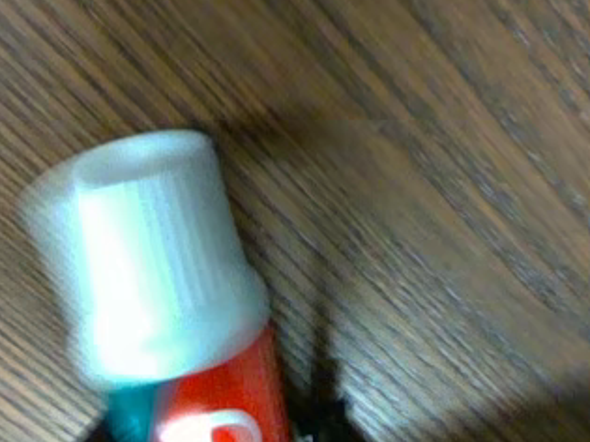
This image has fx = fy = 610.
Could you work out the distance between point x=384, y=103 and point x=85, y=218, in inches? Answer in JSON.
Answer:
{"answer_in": 1.7}
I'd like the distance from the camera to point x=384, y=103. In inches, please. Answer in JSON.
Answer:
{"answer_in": 3.3}
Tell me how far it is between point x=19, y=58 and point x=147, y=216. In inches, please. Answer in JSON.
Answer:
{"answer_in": 1.1}
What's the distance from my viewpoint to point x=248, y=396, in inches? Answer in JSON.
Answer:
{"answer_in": 3.1}
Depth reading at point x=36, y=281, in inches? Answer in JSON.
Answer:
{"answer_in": 3.4}
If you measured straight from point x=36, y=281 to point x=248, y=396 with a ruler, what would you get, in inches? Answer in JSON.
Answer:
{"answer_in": 1.4}
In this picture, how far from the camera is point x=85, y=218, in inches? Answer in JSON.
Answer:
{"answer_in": 2.8}
